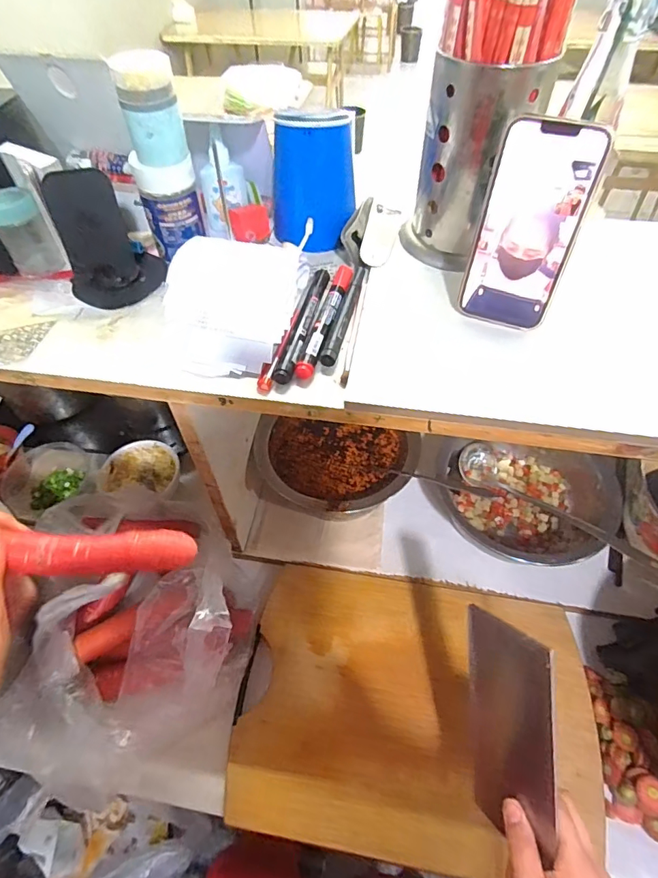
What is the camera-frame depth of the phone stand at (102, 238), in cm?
43.7
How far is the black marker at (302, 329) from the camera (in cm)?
42.1
